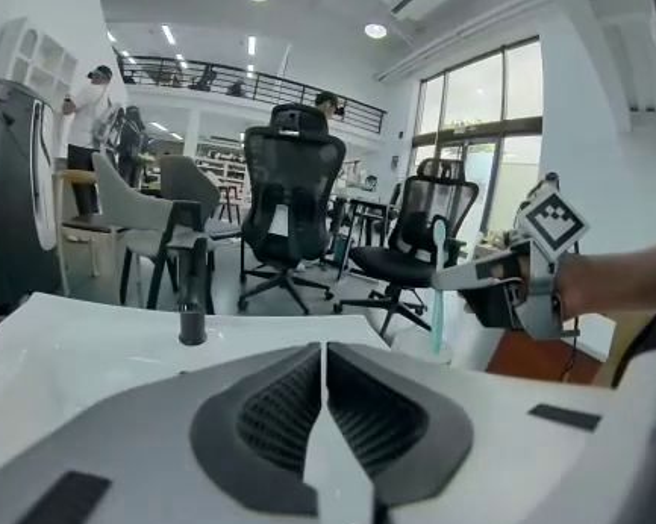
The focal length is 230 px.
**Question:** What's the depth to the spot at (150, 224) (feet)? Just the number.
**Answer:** 2

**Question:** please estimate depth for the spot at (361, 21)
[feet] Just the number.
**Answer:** 12

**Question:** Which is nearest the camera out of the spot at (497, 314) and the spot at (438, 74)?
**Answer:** spot at (497, 314)

